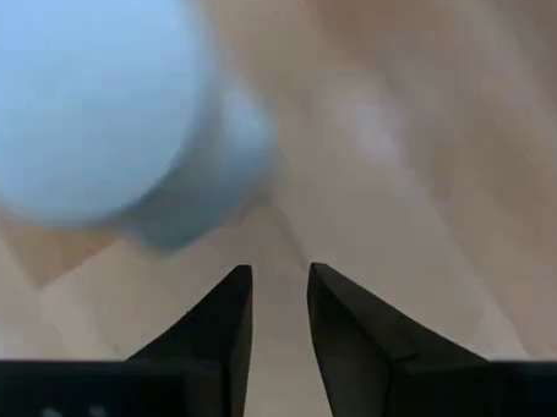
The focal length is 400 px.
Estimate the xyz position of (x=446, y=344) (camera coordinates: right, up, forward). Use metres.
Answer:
(0.027, -0.022, 0.066)

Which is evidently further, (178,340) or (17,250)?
(17,250)

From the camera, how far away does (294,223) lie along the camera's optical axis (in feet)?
0.441

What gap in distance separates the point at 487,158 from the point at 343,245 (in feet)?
0.173

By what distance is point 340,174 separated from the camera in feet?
0.438

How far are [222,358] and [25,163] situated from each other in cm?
4.0

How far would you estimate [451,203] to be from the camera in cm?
13.3

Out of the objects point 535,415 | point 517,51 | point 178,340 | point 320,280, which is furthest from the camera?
point 517,51

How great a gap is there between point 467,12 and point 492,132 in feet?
0.126

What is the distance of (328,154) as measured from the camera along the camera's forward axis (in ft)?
0.438

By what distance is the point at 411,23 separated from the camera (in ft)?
0.431

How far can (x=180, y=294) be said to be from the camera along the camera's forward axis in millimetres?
136

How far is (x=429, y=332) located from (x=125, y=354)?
10.9 cm

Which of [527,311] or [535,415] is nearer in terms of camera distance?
[535,415]

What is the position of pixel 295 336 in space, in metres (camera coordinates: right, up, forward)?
(0.006, -0.044, 0.135)

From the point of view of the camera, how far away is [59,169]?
5.2 cm

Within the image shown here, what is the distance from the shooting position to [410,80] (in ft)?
0.433

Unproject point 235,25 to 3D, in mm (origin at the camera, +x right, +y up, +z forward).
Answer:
(-15, 61, 133)

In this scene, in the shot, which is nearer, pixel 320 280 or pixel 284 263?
pixel 320 280

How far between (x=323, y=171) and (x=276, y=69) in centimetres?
3.8

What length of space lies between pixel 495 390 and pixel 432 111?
0.355 feet

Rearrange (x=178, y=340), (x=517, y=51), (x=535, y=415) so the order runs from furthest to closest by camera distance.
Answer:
(x=517, y=51) > (x=178, y=340) > (x=535, y=415)

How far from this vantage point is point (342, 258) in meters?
0.134
